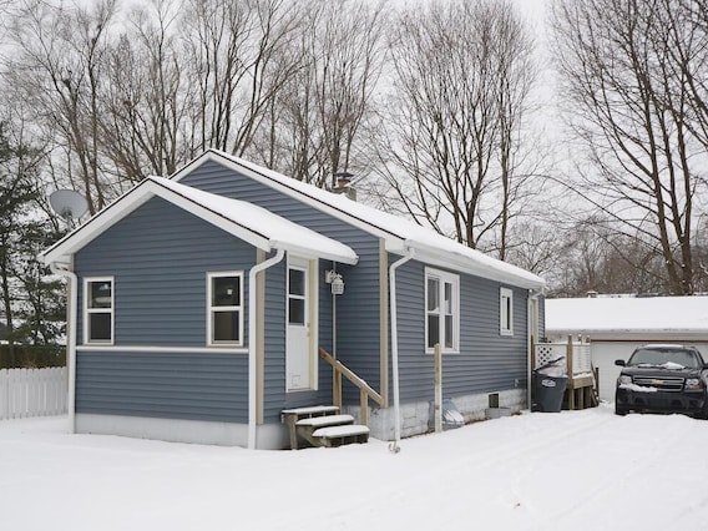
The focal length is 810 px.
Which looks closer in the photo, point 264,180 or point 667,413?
point 264,180

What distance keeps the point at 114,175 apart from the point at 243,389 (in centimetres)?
1893

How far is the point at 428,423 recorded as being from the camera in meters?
14.7

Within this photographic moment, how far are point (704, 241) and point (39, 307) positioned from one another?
93.7 feet

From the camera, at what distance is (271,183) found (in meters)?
14.3

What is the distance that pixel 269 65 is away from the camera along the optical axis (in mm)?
29518

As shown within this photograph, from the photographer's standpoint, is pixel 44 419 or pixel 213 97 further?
pixel 213 97

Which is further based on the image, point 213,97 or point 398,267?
point 213,97

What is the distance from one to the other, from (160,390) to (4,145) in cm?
1599

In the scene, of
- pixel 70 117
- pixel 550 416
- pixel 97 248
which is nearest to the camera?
pixel 97 248

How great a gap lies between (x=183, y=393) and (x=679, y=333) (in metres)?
16.0

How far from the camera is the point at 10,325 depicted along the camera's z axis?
87.3 ft

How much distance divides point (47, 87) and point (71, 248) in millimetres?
16745

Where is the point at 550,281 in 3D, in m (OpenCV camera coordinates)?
(11.05, 0.88, 45.89)

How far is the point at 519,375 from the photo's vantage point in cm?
1997

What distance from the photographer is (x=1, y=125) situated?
25.3m

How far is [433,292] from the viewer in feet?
50.7

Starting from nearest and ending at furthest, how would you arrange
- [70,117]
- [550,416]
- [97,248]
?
[97,248]
[550,416]
[70,117]

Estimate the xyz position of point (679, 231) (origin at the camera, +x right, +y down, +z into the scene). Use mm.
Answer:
(12005, -1262, 30055)

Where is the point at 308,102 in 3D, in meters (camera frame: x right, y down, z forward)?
(-1.69, -6.06, 30.34)

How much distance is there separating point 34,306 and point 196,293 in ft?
54.5

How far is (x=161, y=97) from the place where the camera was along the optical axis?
1141 inches

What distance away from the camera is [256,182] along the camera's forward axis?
47.7 feet
